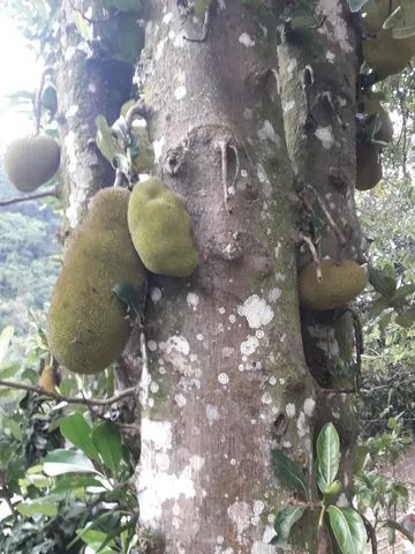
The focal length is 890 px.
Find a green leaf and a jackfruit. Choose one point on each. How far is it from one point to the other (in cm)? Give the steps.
Green leaf: pixel (327, 456), depth ≈ 155.4 cm
Jackfruit: pixel (92, 287), depth ≈ 169.5 cm
Gap in the image plane ≈ 52.2 cm
Depth gap = 169.5 - 155.4 = 14.1 cm
Straight-line distance = sqrt(gap in the image plane^2 + depth gap^2) = sqrt(52.2^2 + 14.1^2) = 54.1 cm
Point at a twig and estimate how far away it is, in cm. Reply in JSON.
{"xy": [39, 98], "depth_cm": 223.9}
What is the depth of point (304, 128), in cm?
208.8
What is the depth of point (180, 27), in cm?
179.3
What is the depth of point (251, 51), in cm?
180.3
